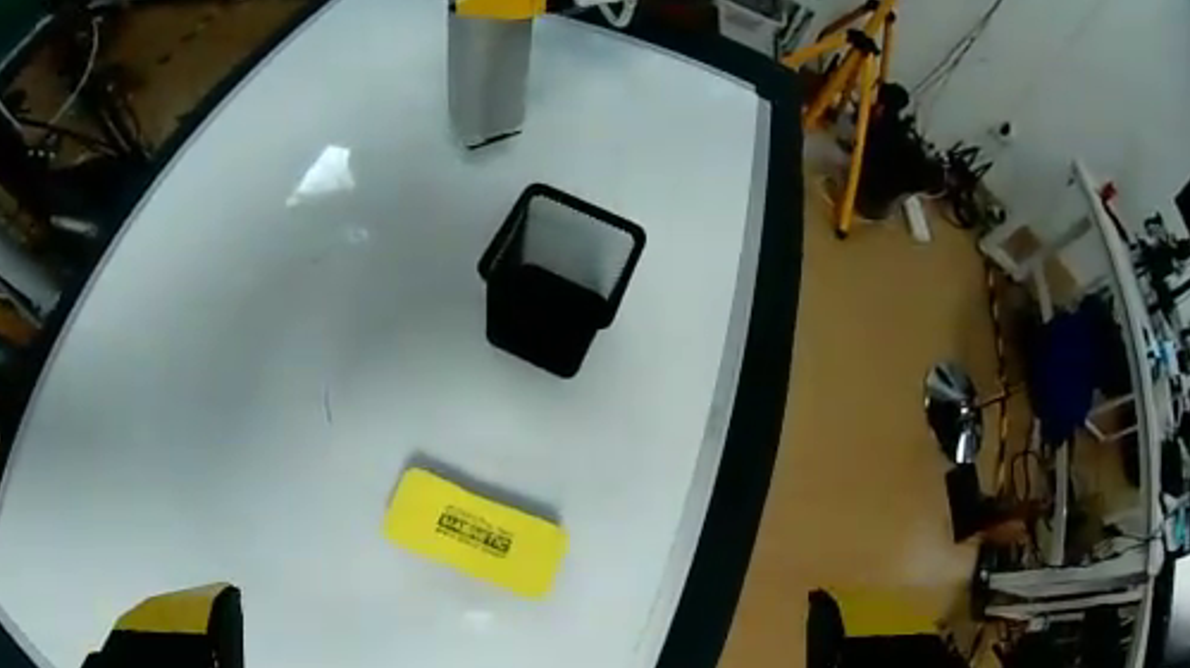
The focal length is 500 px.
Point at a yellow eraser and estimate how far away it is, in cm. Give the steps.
Position in the image: (490, 540)
Endpoints: (391, 499), (556, 567)
Size in the image = √((556 - 391)² + (567 - 499)²) = 178 px
Real size ≈ 11.0 cm
Distance from the camera = focal length · real size / size in the image = 500 · 11.0 / 178 = 30.9 cm
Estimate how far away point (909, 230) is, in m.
1.516
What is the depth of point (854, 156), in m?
1.280
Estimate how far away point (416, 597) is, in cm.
30.1
